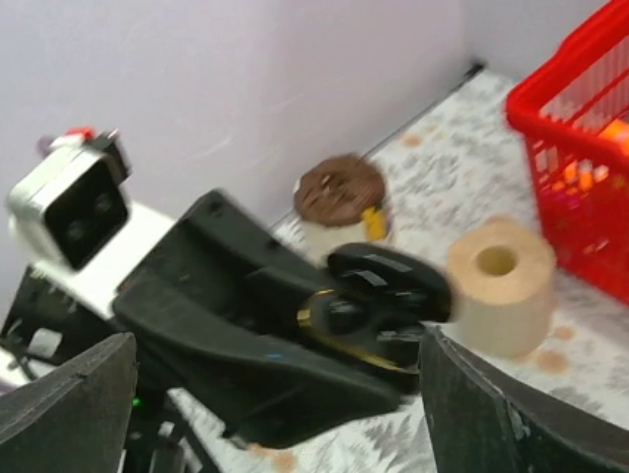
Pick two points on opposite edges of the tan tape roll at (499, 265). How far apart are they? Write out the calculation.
Physical size ≈ 15.0 cm
Opposite edges: (502, 218), (502, 356)
Size in pixels = 356 − 218 = 138 px
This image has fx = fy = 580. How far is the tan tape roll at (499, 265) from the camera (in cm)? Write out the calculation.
Depth = focal length × physical size / size in pixels = 580 × 15.0 / 138 = 63.0 cm
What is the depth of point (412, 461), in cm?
59.9
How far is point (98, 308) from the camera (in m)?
0.256
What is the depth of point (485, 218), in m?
0.765
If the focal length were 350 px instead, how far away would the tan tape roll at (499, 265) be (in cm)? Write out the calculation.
Depth = focal length × physical size / size in pixels = 350 × 15.0 / 138 = 38.0 cm
